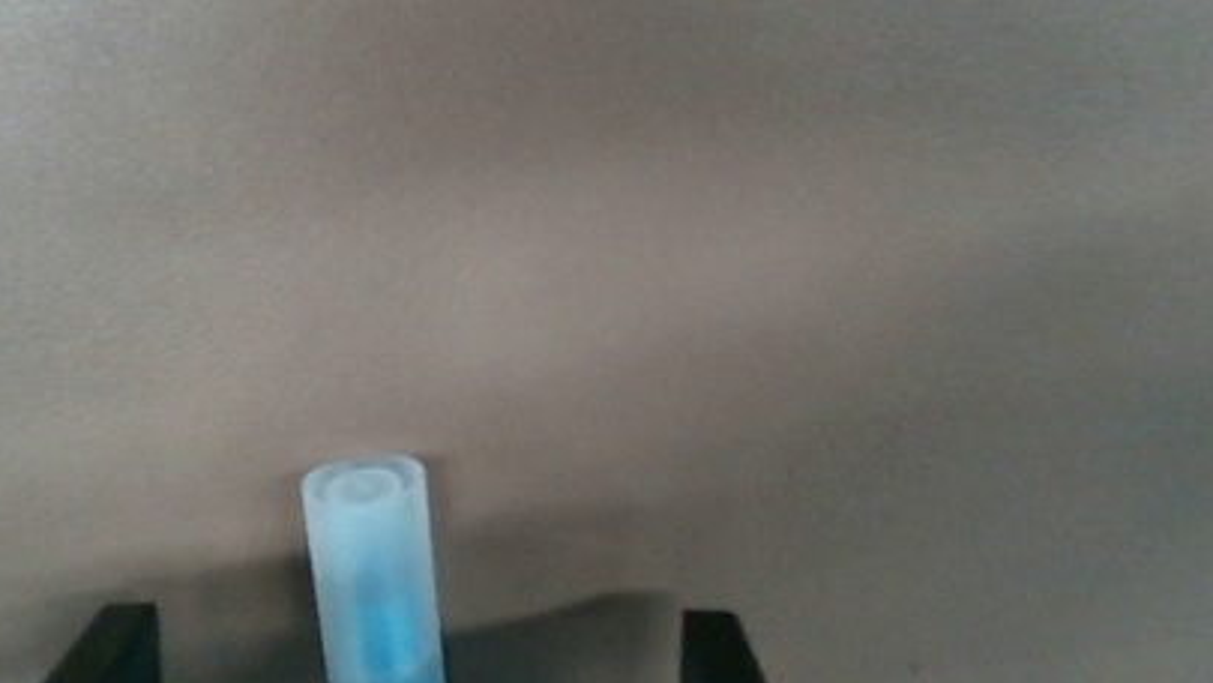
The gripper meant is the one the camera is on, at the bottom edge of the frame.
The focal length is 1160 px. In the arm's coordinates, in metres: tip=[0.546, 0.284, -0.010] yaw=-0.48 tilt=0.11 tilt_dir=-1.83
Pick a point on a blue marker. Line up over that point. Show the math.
Blue marker: pixel (363, 504)
Where the gripper would land: (430, 660)
Offset right in the picture ≈ -0.007 m
Offset up in the picture ≈ 0.030 m
Picture right, in the arm's axes = (cos(yaw), sin(yaw)) = (cos(-0.48), sin(-0.48)) = (0.887, -0.462)
Picture up, in the arm's axes = (-sin(yaw), cos(yaw)) = (0.462, 0.887)
Move = offset right × picture right + offset up × picture up = -0.007 × (0.887, -0.462) + 0.030 × (0.462, 0.887) = (0.008, 0.030) m
Target = tip + move = (0.546, 0.284) + (0.008, 0.030) = (0.554, 0.314) m
Distance to move = √(0.008² + 0.030²) = 0.031 m
Lined up already (within 0.02 m)? 0.031 ≥ 0.02, so no
